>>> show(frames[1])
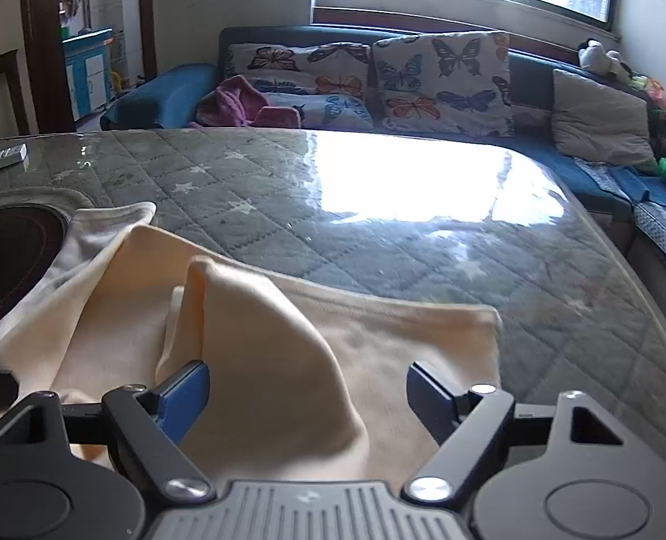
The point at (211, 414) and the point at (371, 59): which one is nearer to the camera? The point at (211, 414).
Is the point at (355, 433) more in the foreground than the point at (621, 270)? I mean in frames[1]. Yes.
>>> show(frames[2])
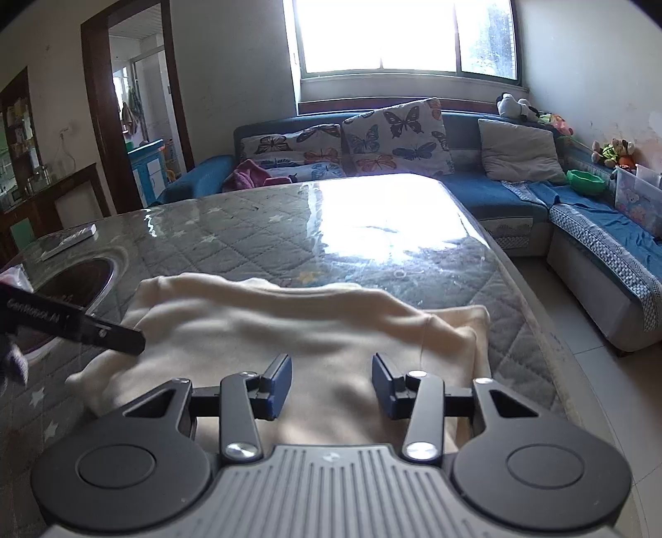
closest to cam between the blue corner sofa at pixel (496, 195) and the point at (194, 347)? The point at (194, 347).
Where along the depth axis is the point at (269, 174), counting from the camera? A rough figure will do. 5 feet.
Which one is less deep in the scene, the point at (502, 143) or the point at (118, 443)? The point at (118, 443).
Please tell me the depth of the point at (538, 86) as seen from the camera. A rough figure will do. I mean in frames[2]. 6 feet.
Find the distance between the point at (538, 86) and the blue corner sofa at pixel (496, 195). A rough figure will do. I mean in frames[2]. 6 feet.
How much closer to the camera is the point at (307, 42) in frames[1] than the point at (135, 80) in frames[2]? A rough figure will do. 3 feet.
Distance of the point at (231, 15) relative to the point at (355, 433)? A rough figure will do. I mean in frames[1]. 7 feet.
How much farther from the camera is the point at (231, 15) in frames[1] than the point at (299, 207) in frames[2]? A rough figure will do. 4 feet.
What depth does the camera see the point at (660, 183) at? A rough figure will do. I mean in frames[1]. 5 feet.
